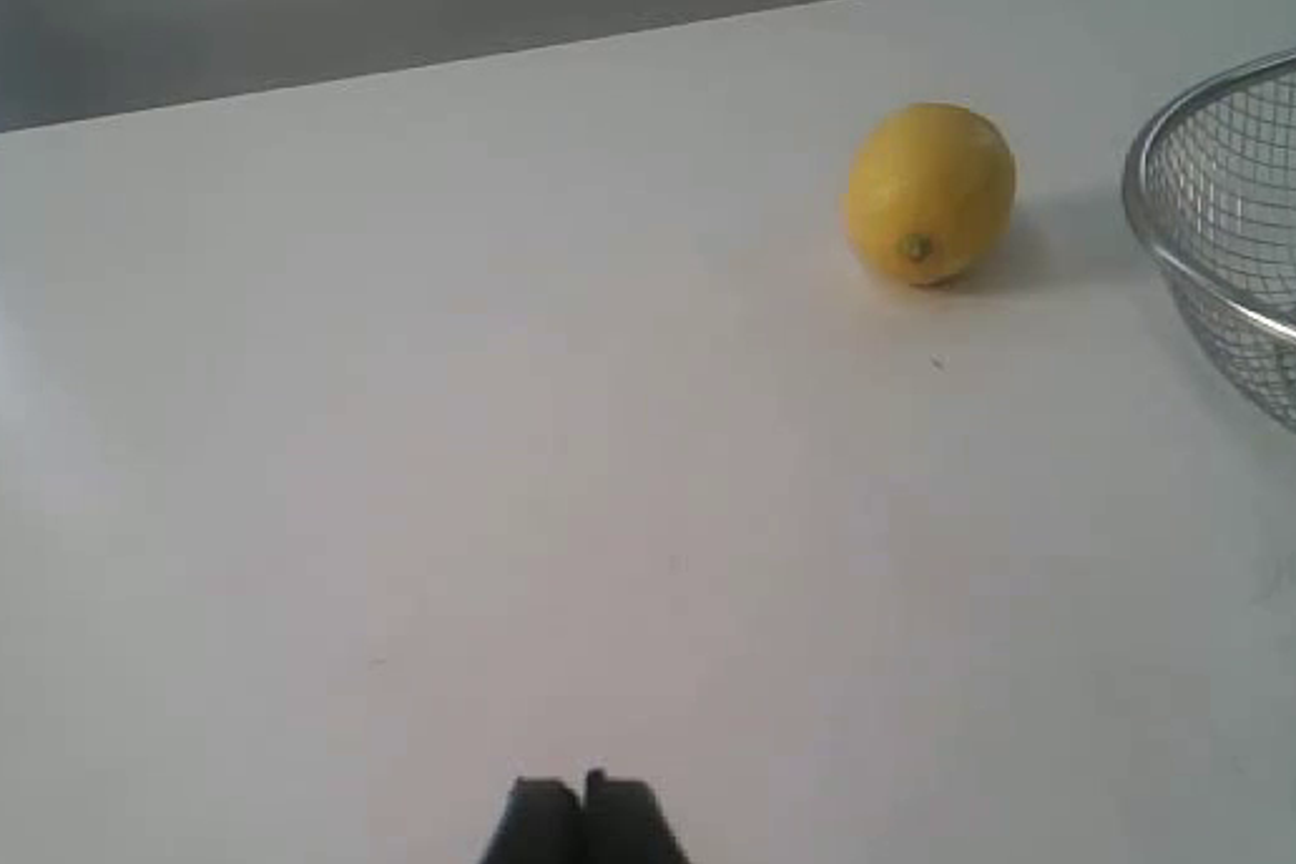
Operator: To bring the basket at 1284,219 to the lemon, should the robot move it toward the left or the right side of the image?
Robot: Left
Operator: Is the lemon narrow enough to fit between the fingers when they open to 3 cm? (yes/no)
Robot: No
